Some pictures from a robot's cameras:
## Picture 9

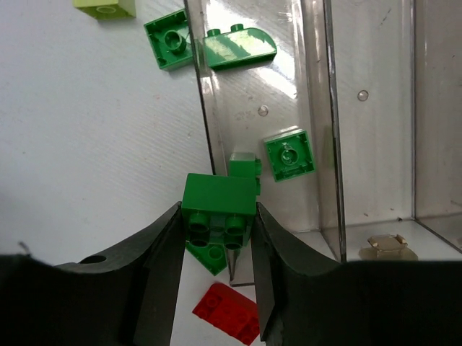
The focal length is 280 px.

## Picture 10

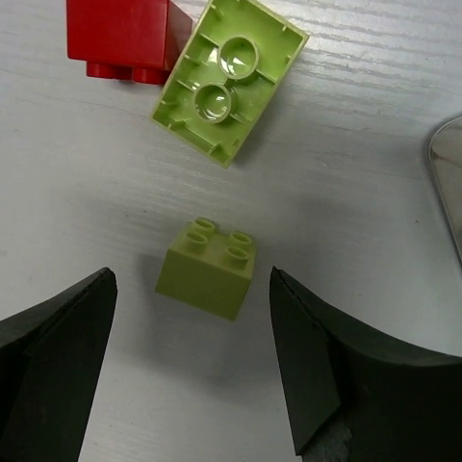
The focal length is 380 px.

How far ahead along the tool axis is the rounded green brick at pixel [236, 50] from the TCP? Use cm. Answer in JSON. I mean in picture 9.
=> {"value_cm": 10.1}
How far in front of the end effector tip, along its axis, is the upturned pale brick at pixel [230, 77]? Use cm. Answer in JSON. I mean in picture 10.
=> {"value_cm": 3.1}
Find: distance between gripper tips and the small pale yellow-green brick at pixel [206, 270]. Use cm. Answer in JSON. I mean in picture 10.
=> {"value_cm": 1.9}
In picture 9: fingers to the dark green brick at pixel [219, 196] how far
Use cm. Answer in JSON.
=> {"value_cm": 3.1}
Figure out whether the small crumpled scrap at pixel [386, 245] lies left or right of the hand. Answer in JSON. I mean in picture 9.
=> {"value": "right"}
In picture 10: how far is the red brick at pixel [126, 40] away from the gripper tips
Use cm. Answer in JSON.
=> {"value_cm": 8.6}
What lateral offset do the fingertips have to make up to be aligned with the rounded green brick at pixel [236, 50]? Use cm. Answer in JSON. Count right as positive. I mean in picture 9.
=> {"right_cm": 0.9}
